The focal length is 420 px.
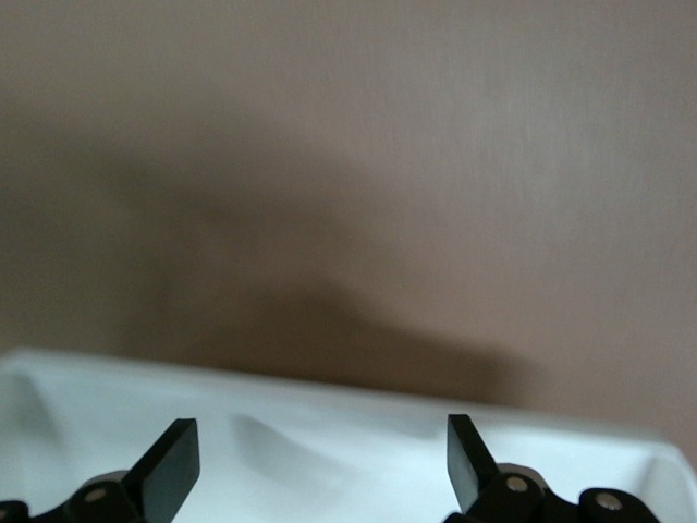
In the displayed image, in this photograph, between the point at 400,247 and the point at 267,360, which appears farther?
the point at 267,360

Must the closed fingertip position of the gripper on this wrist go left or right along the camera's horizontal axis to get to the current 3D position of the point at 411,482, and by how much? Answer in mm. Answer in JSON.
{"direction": "right", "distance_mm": 41}

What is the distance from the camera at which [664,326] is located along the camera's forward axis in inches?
8.87

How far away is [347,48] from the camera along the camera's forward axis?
0.200m

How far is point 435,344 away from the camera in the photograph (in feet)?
0.780

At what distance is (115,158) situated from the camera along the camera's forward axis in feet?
0.730

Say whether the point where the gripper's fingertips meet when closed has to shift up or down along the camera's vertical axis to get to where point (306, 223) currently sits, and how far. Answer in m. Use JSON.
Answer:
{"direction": "up", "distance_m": 0.085}

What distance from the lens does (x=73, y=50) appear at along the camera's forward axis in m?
0.209

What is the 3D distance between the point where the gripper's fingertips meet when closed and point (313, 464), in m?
0.068

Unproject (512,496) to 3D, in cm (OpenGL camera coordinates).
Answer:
(3.8, -5.5, -9.9)

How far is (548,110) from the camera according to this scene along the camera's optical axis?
20.1cm

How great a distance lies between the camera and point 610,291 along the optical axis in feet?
0.730

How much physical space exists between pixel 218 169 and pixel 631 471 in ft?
0.822

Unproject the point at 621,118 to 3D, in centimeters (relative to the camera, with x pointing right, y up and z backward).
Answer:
(12.9, 7.1, -20.0)

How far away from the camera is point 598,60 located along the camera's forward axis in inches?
7.63

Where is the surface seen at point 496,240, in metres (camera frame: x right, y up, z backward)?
(0.075, 0.014, -0.220)

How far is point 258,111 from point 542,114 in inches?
5.48

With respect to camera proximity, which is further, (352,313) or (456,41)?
(352,313)

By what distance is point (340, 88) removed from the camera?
8.09 inches

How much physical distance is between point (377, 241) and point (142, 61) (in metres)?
0.149

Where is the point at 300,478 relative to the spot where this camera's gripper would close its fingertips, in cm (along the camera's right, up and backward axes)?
(-1.7, -5.0, -5.6)

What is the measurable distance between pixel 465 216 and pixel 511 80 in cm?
6.7

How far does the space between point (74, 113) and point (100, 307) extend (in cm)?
10.8

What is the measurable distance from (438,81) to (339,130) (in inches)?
2.08

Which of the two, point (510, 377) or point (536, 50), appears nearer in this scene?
point (536, 50)
